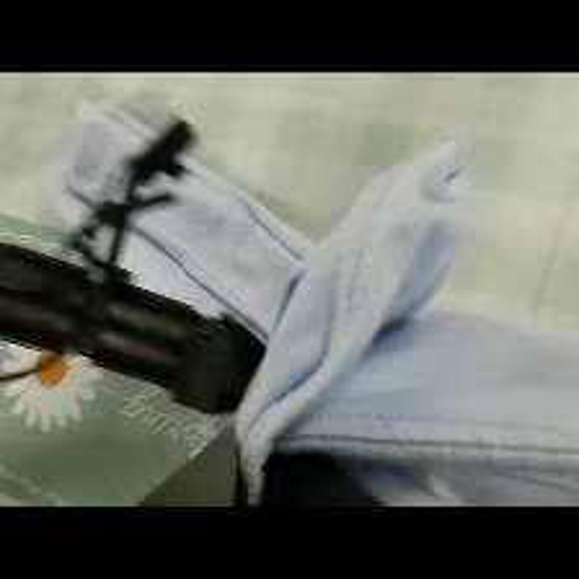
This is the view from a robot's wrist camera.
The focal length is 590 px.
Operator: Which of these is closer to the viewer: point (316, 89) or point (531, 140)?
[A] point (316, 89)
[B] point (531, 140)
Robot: B
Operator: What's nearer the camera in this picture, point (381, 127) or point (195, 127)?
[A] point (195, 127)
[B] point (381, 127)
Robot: B
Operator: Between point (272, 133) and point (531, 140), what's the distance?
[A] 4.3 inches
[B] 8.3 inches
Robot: B
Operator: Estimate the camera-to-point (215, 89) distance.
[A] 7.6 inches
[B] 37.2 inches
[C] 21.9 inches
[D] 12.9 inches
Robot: C
